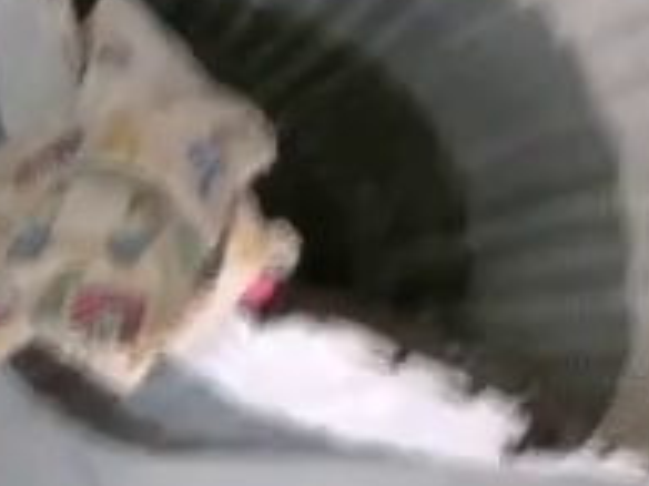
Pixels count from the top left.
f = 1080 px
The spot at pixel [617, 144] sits 69 cm from the camera.
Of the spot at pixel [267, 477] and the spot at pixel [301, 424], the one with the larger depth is the spot at pixel [267, 477].
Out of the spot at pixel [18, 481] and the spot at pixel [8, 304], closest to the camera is the spot at pixel [8, 304].
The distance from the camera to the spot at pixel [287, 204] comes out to 90 cm.
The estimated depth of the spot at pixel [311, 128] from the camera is 85 cm.
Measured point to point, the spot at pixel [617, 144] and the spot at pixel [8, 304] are 45 cm apart.
